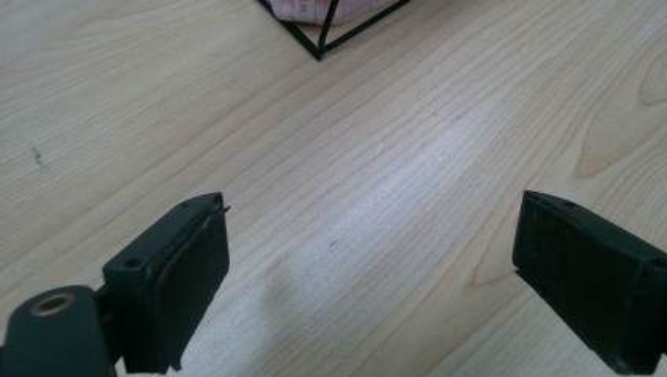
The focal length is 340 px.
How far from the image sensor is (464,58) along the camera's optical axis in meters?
0.178

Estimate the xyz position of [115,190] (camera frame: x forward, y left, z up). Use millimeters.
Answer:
(154, 99, -1)

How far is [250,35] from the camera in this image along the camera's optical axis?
7.36 inches

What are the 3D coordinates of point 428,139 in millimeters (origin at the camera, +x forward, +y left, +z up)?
(161, -45, 23)

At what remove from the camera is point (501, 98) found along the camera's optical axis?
168 mm

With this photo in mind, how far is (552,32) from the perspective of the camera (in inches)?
7.21

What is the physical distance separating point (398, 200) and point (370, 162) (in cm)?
2.2

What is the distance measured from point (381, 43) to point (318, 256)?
0.390 ft

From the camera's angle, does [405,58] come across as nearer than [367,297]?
No

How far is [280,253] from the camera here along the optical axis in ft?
0.466

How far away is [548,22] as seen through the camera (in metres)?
0.186

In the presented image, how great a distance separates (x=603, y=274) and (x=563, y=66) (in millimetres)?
149

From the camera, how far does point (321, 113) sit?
16.7 centimetres

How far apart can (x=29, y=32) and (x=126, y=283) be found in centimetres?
21.6

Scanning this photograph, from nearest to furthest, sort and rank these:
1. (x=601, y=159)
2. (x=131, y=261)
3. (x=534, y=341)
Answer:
(x=131, y=261) < (x=534, y=341) < (x=601, y=159)

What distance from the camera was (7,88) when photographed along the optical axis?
177mm

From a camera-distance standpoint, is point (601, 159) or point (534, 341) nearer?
point (534, 341)
